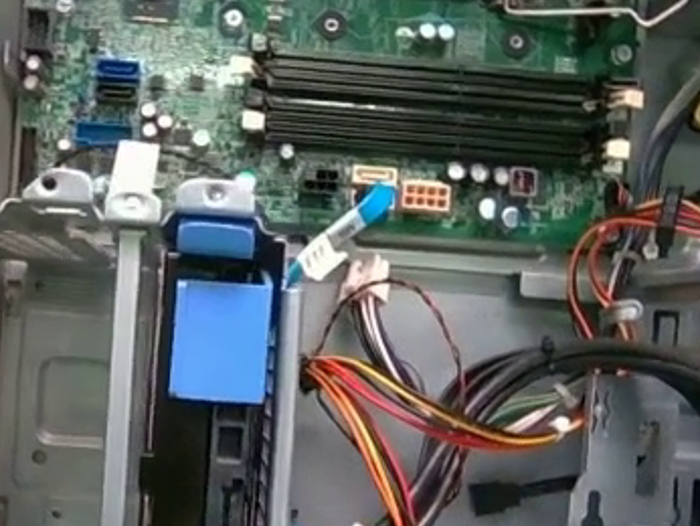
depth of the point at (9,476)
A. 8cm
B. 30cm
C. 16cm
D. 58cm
B
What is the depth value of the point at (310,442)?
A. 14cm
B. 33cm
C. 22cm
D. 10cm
B
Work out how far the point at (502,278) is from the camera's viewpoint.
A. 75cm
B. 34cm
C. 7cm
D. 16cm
B
